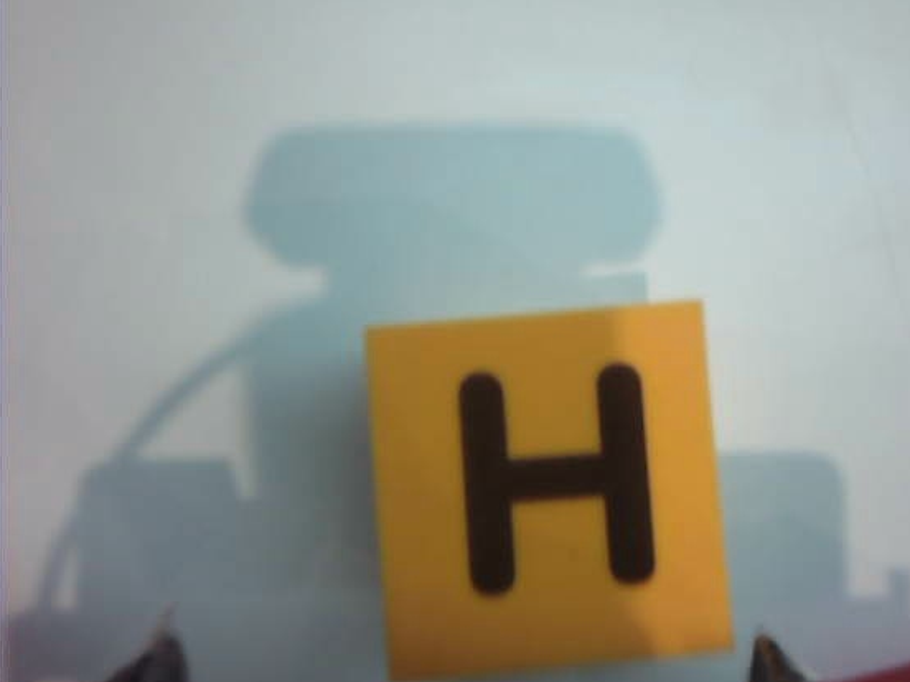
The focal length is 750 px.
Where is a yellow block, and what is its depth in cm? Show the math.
Position in the image: (510, 577)
Edge pixels: (532, 317), (561, 662)
Size in the image = sqrt((561 - 532)^2 + (662 - 317)^2) = 346 px
True size: about 4.9 cm
Depth = focal length * true size / size in the image = 750 * 4.9 / 346 = 10.6 cm
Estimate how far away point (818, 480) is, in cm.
15.8
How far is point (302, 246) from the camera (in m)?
0.156
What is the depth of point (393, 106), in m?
0.157
